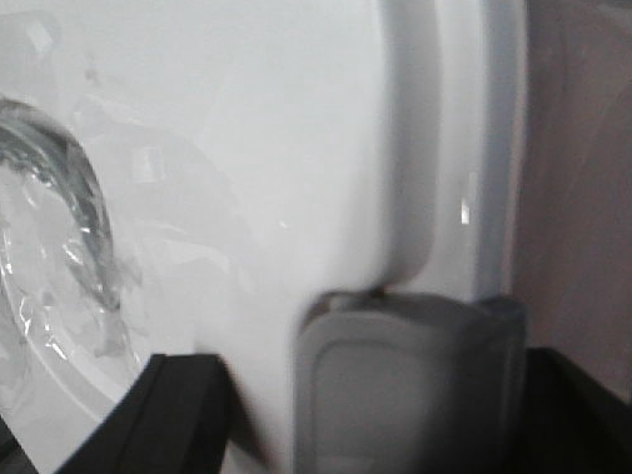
Which is farther from the spot the photo was taken from, pixel (x=310, y=399) or pixel (x=195, y=124)?
pixel (x=195, y=124)

From pixel (x=348, y=260), how far is pixel (x=509, y=233) (m)?
0.023 m

Does the gap between the lens and pixel (x=108, y=93) exceed 0.06 m?
yes

Tell me the distance from the viewpoint to pixel (x=348, y=260). Give it in m.
0.087 m

So how far away from us is pixel (x=540, y=9) in this picture (m)?
0.093 m

Could you work out the distance between pixel (x=540, y=9) and pixel (x=108, y=93) (m)?
0.080 m

If I drew a straight line from pixel (x=310, y=399) to pixel (x=283, y=270), how long would it be (m)?
0.022 m

